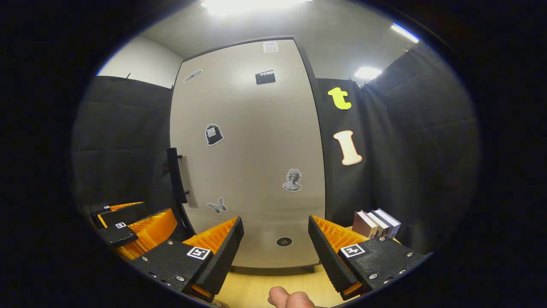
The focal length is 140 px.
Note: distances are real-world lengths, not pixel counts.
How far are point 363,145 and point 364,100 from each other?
531mm

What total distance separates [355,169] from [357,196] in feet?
0.766

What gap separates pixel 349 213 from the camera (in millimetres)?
830

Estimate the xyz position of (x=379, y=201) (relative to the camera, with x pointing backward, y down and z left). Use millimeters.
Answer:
(-763, 383, -802)

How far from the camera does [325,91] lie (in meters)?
1.123

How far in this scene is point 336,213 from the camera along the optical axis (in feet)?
2.727

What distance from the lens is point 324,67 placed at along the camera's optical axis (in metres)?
1.152

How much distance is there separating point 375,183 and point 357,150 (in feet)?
1.080

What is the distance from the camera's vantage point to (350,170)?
2.953ft

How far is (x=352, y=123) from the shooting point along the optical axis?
100.1cm

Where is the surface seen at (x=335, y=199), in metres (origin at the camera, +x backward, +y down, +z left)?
(-0.852, 0.335, -0.429)

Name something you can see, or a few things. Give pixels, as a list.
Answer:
- table (256, 288)
- smooth flat grey cabinet door (252, 162)

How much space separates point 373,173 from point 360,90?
958 mm

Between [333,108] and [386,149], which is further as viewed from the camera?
[333,108]

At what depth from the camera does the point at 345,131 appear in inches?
38.94

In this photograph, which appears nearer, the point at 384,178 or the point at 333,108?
the point at 384,178

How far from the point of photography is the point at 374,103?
87.6 cm
